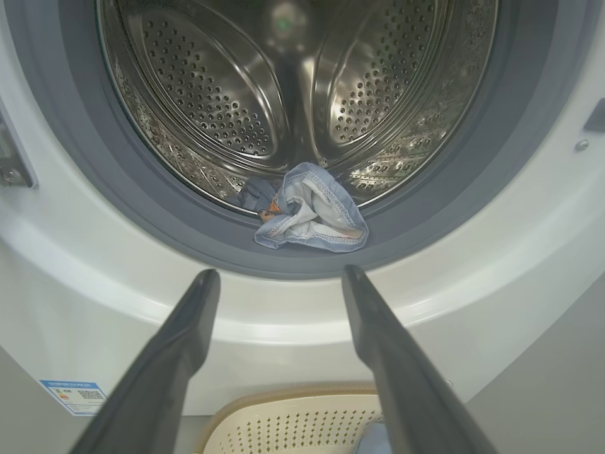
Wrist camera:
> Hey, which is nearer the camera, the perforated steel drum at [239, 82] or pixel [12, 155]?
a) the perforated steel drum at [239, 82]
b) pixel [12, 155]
b
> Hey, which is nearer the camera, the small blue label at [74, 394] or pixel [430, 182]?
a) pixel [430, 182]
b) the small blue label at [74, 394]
a
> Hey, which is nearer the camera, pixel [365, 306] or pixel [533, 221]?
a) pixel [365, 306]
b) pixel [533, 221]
a
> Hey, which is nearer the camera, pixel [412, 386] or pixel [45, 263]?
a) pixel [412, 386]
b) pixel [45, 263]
a
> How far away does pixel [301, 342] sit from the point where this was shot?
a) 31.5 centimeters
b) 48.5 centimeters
a
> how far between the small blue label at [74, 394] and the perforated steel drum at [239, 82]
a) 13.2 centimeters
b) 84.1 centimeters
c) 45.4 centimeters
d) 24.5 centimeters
c
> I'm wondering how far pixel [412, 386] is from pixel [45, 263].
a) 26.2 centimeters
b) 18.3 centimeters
a
